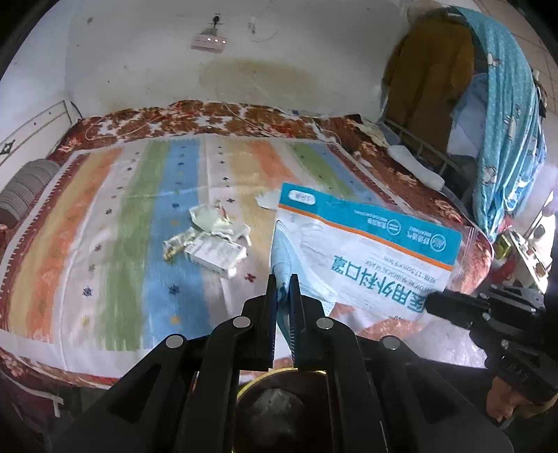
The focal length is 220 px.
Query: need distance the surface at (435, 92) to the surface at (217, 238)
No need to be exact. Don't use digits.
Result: One hundred thirty-three centimetres.
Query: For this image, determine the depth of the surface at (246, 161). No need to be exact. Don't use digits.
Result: Seventy-two centimetres.
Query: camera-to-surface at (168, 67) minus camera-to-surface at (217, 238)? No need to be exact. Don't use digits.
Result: Thirty-seven centimetres.
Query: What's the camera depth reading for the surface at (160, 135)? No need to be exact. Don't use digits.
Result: Seventy-eight centimetres.
